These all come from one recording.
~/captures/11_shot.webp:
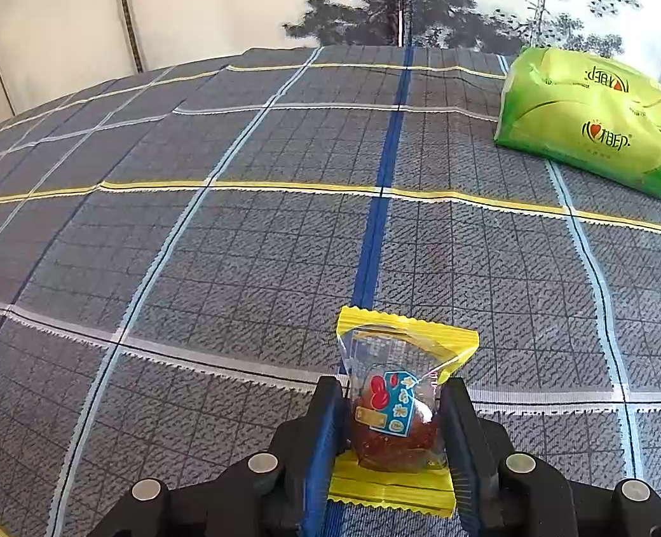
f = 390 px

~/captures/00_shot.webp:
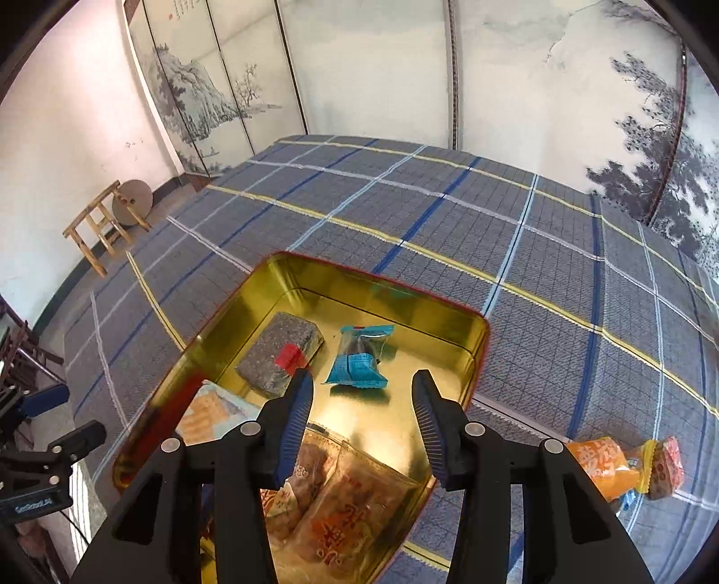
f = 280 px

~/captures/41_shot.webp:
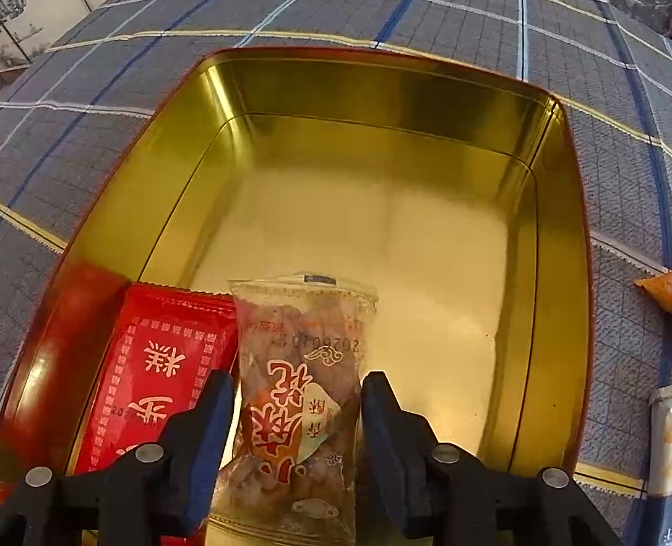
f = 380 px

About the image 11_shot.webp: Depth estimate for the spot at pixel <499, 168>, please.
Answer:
approximately 211 millimeters
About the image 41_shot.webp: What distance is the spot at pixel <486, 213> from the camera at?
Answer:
approximately 169 millimeters
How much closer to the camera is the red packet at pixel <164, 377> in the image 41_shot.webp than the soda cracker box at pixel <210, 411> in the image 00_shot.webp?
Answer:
27 millimeters
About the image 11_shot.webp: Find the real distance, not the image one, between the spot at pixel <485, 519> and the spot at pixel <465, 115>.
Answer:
approximately 266 millimeters
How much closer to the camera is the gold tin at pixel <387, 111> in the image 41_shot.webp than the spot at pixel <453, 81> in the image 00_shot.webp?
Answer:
249 millimeters
